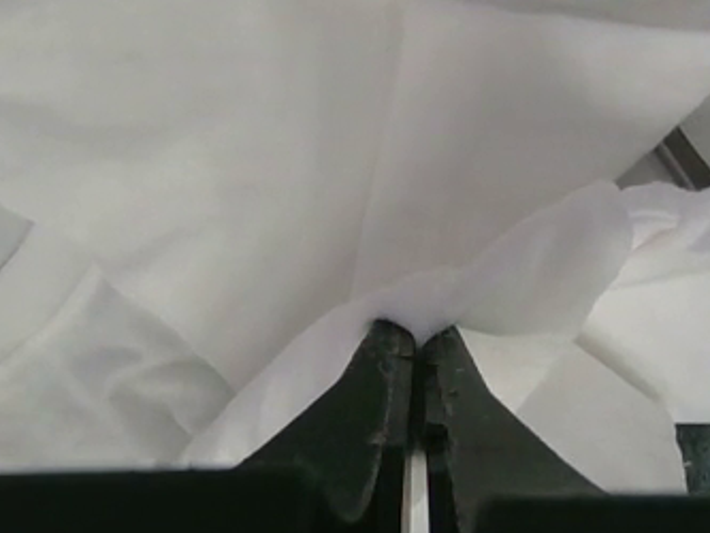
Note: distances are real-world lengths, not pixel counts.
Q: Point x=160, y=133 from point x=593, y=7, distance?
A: about 120 millimetres
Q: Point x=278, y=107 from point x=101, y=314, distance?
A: about 104 millimetres
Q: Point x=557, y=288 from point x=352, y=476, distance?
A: about 96 millimetres
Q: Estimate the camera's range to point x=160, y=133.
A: about 232 millimetres
